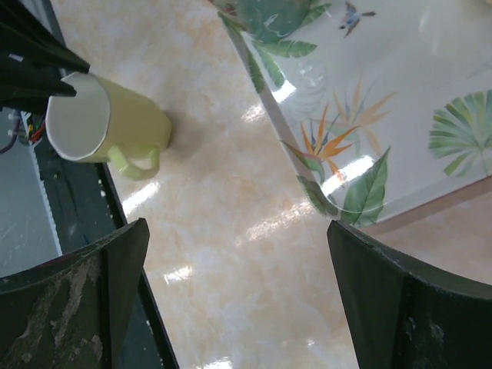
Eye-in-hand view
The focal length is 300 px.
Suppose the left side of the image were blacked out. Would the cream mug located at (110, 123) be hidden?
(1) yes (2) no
1
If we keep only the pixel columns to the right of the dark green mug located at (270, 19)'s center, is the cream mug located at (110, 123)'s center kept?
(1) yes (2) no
2
